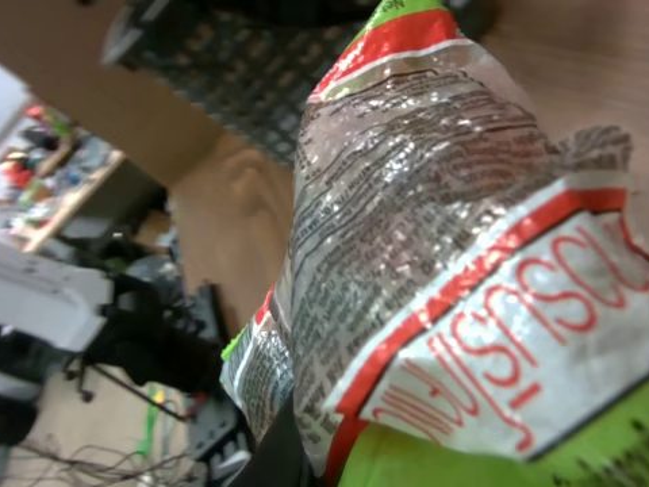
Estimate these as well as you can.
Which one is more in the foreground, the spot at pixel (31, 169) or the spot at pixel (107, 96)? The spot at pixel (107, 96) sits closer.
Tell me the distance from the viewpoint to the spot at pixel (392, 429). Round it. Around 7 cm.
Which would the camera see as farther away: the spot at pixel (37, 268) or the spot at pixel (85, 31)? The spot at pixel (85, 31) is further.
The spot at pixel (100, 425) is how far from the camera? Round it. Estimated at 194 cm.
How far does the spot at pixel (630, 58) lie from the point of view of this shot? Round it. It's about 38 cm away.
distance the spot at pixel (100, 425) and the spot at pixel (107, 96)
Round it. Looks like 165 cm.
